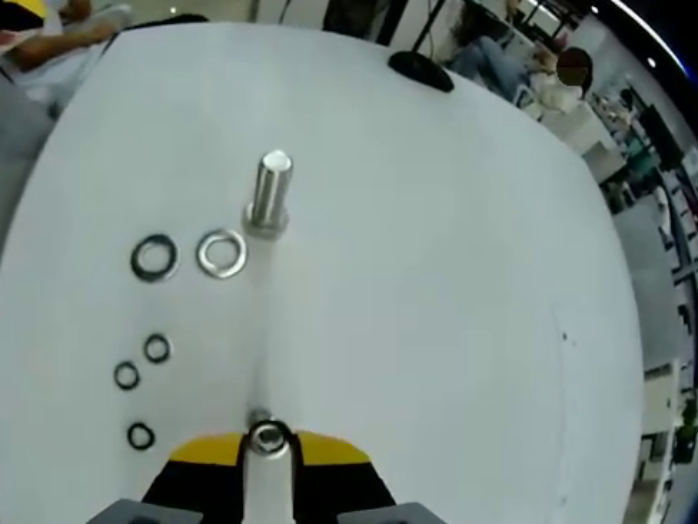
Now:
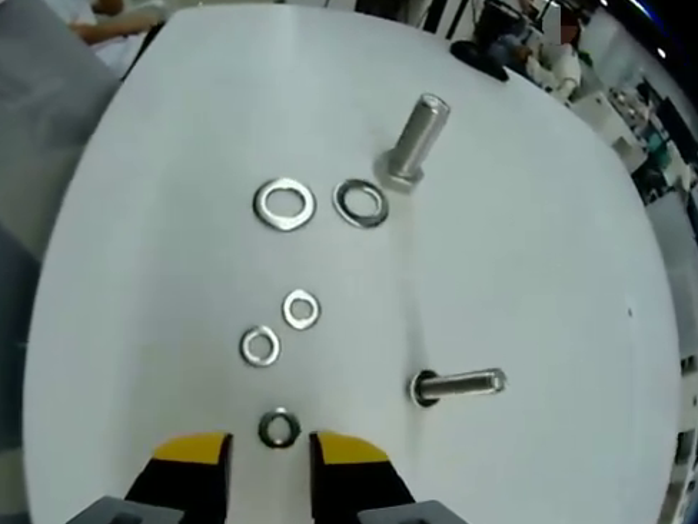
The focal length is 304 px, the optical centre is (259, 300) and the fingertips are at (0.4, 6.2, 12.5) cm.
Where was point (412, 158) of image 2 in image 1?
[269, 210]
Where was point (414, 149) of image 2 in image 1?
[269, 203]
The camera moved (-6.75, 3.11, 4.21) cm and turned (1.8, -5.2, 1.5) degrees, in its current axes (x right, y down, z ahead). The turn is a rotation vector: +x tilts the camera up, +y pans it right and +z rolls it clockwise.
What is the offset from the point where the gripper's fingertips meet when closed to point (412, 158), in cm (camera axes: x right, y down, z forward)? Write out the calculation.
Same point in image 1: (269, 210)
Lens distortion: too large to triangulate
Depth by eye ~ 14.7 cm
Right of the camera ~ 8.9 cm
Down from the camera ~ -8.3 cm
From the fingertips = (right, down, depth) - fingertips = (8.9, -8.3, 14.7) - (0.4, 6.2, 12.5) = (8.5, -14.5, 2.2) cm
If I closed now, would that point be between the fingertips? no
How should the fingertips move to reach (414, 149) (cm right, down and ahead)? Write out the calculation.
Same point in image 1: (269, 203)
Lens distortion: too large to triangulate
Depth by eye ~ 14.1 cm
Right of the camera ~ 8.8 cm
Down from the camera ~ -8.6 cm
From the fingertips = (right, down, depth) - fingertips = (8.8, -8.6, 14.1) - (0.4, 6.2, 12.5) = (8.4, -14.8, 1.6) cm
If I closed now, would that point be between the fingertips? no
